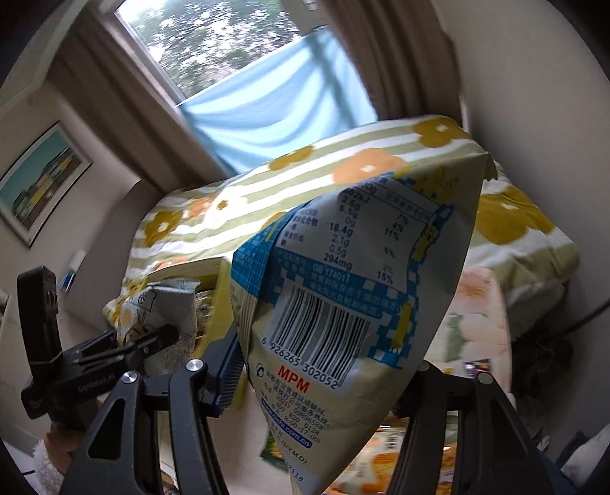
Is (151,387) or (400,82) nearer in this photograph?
(151,387)

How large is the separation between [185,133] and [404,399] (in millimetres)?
1621

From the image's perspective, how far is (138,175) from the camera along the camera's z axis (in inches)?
52.03

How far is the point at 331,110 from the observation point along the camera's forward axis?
3.945 feet

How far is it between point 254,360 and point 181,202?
5.130 ft

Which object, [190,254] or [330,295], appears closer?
[330,295]

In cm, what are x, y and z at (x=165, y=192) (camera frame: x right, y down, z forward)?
(-106.1, -51.7, 148.6)

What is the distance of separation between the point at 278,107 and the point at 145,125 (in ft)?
3.003

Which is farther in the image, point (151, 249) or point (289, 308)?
point (151, 249)

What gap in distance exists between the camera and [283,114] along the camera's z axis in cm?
123.3

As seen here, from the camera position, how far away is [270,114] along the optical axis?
123.7cm

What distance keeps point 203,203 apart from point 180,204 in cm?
18.7

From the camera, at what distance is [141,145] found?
1.169 m

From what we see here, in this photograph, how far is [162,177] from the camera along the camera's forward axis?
1.399m

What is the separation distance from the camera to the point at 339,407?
72 mm

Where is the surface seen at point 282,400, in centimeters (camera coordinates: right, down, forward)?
(-1.0, 5.6, 8.2)

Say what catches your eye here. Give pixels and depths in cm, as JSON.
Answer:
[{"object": "barcode bag", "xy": [355, 289], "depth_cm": 7.2}]

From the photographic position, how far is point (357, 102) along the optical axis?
1.144 m
